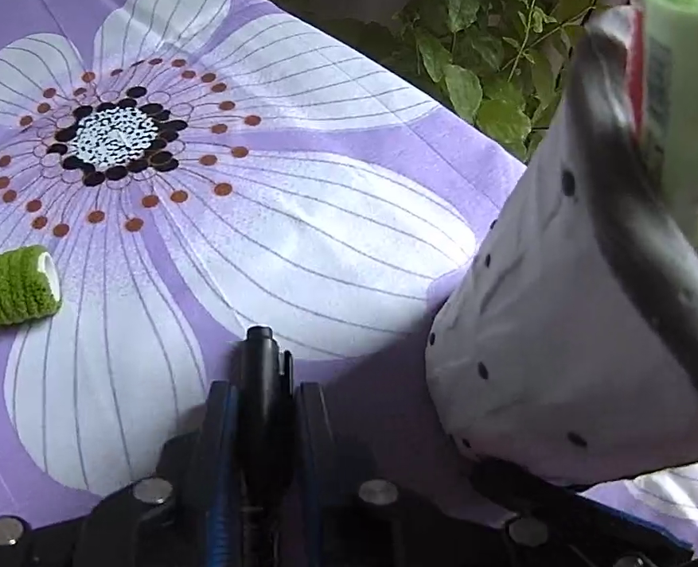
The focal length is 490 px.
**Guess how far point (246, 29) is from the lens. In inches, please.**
7.9 inches

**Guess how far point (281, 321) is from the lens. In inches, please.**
5.4 inches

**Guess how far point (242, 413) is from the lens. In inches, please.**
4.4 inches

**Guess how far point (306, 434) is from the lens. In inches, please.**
3.9 inches

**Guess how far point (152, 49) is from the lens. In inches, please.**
7.5 inches

